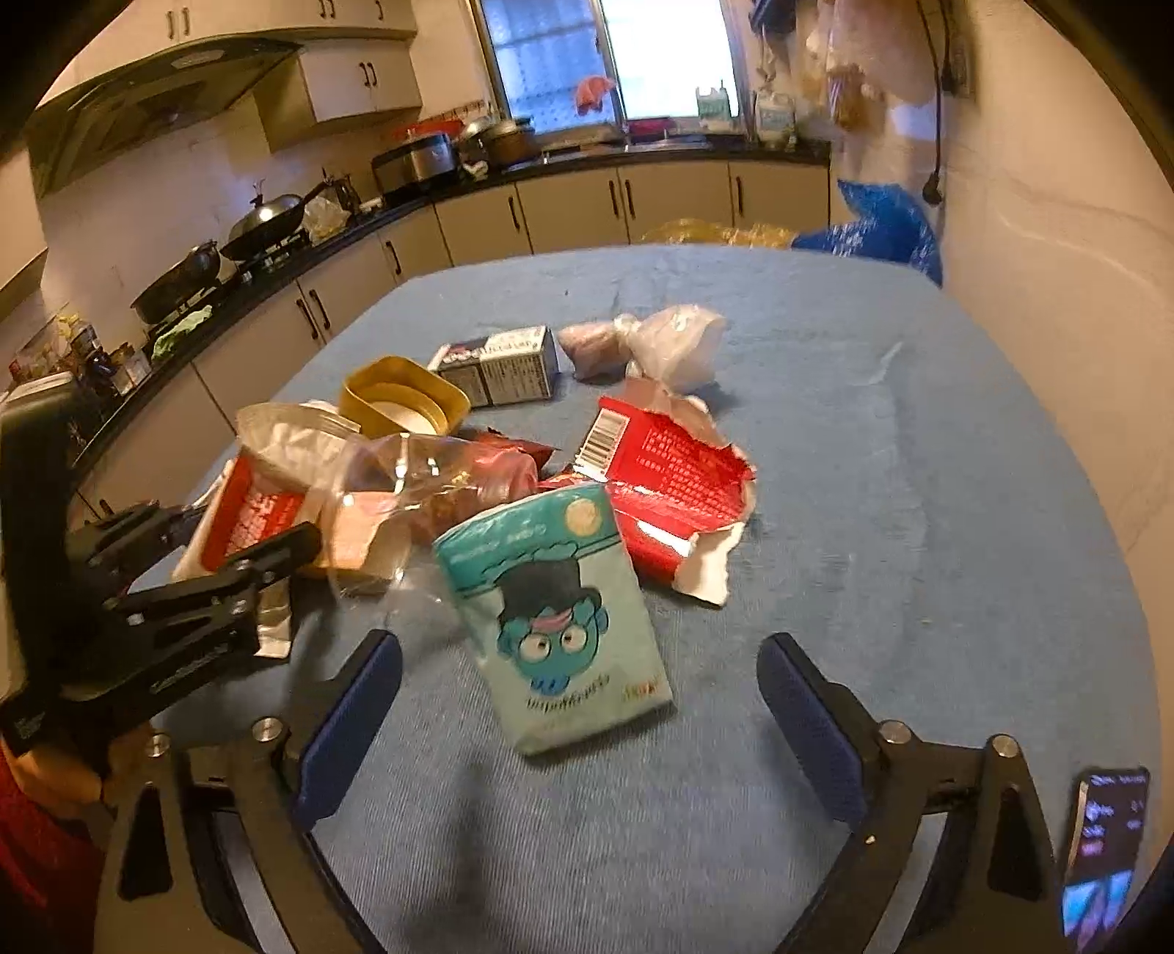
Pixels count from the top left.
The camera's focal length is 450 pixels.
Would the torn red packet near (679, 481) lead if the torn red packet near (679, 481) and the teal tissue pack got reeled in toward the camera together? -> no
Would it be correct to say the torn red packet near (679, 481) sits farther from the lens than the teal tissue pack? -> yes
